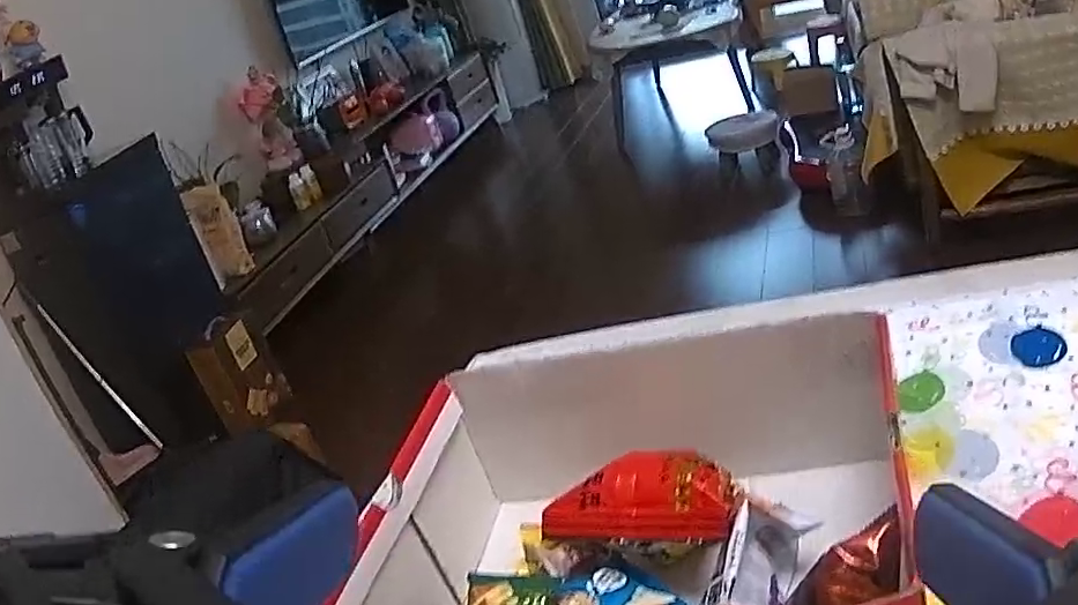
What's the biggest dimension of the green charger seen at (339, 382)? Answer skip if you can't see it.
skip

